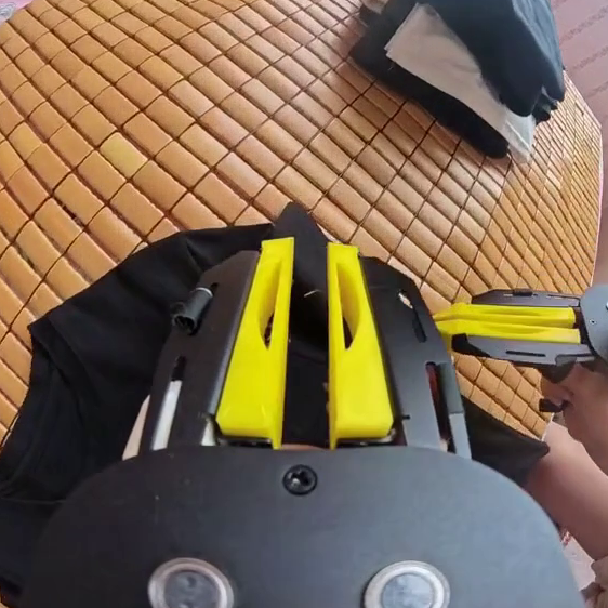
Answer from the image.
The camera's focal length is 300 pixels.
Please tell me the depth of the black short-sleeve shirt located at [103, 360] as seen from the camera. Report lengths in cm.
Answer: Approximately 19.3 cm
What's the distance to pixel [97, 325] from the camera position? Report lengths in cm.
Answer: Approximately 19.1 cm
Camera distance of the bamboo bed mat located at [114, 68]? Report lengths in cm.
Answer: Approximately 18.6 cm
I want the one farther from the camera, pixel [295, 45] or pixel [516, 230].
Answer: Pixel [516, 230]
